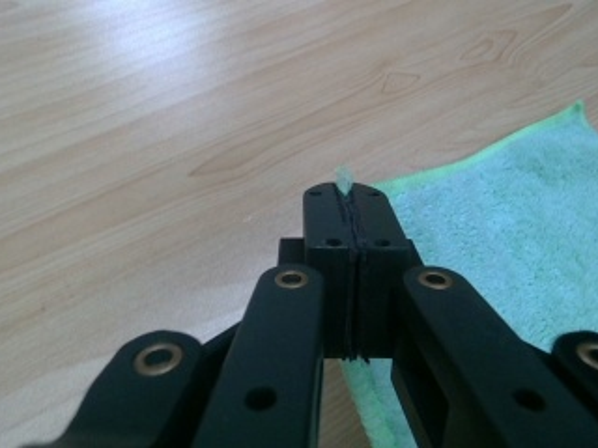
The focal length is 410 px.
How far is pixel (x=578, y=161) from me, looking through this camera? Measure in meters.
0.229 meters

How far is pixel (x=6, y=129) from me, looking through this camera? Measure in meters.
0.210 meters

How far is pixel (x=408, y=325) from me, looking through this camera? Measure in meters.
0.074 meters

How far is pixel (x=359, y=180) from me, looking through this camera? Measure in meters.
0.212 meters

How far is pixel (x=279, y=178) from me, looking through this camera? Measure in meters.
0.209 meters

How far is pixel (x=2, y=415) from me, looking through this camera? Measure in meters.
0.149 meters

